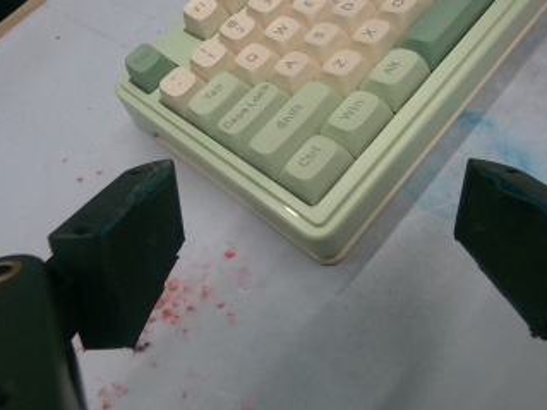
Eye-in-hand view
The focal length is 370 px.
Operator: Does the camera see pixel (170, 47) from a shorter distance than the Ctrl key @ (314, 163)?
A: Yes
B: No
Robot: B
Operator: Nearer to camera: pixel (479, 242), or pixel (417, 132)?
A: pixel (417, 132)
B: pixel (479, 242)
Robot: B
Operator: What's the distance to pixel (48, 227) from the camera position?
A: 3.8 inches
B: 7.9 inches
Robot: B
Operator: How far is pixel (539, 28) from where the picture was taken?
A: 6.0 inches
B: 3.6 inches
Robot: A
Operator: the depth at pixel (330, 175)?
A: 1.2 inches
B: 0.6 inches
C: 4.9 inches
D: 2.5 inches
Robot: C
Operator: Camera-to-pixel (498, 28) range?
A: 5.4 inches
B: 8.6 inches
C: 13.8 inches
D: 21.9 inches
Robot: A
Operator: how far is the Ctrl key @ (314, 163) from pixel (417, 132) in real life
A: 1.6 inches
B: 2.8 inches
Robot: A
